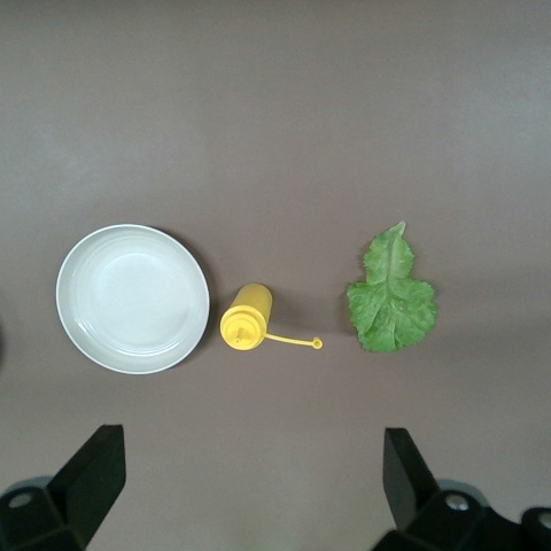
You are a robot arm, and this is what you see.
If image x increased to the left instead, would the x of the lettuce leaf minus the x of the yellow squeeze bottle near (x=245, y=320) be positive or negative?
negative
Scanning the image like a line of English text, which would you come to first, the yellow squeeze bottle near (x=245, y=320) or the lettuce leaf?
the yellow squeeze bottle
